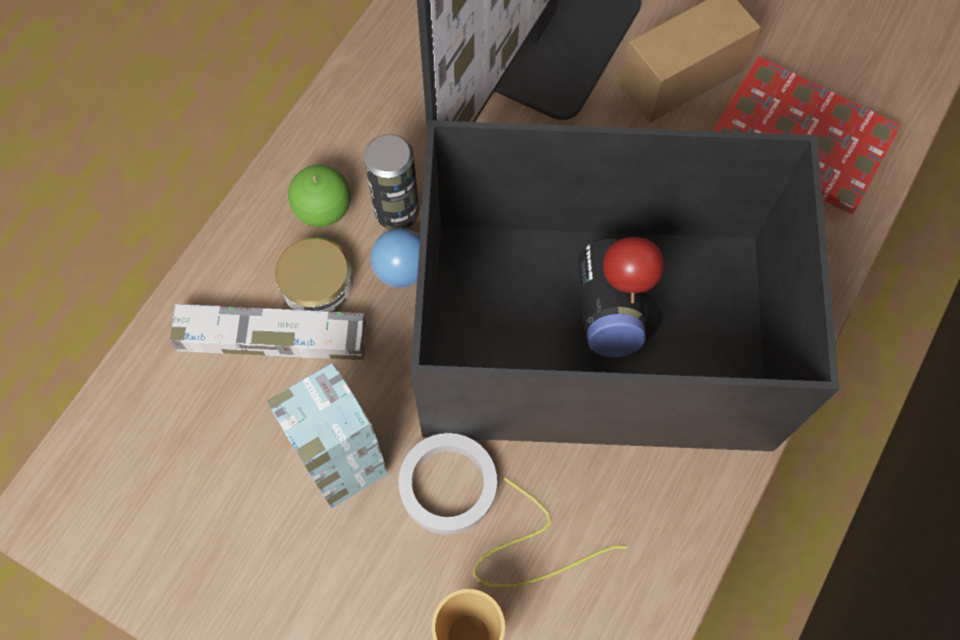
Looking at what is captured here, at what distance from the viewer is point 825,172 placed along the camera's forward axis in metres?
1.242

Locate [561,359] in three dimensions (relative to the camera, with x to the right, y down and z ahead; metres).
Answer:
(0.091, 0.044, 1.170)

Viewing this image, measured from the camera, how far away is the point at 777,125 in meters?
1.265

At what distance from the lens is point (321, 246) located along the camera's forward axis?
3.883 feet

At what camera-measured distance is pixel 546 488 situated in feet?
3.673

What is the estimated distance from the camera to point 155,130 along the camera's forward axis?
2235mm

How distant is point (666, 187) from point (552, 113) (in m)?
0.222

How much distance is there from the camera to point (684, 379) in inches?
36.75

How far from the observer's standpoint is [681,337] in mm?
1180

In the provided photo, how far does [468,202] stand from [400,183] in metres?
0.086

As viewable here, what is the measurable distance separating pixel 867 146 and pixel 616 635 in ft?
2.121

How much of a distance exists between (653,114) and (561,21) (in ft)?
0.582

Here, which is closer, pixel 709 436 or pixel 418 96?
pixel 709 436

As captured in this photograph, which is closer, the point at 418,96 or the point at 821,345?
the point at 821,345

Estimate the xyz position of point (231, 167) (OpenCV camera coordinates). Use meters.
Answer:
(-0.520, -0.319, 2.203)

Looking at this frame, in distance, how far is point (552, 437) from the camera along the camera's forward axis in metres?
1.119

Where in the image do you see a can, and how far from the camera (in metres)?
(314,275), 1.171 metres

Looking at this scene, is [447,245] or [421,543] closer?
[421,543]
